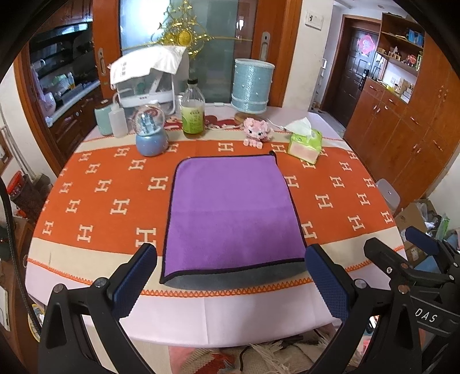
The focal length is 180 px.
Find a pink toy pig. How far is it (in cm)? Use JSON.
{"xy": [257, 131], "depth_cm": 50.5}
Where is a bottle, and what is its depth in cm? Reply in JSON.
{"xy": [193, 111], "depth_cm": 46.6}
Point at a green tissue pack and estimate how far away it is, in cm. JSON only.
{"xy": [305, 144], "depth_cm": 48.3}
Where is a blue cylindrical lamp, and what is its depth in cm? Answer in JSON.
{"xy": [251, 86], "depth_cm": 49.6}
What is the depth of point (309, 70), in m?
0.634
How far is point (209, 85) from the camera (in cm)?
72.2
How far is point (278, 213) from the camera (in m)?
0.386
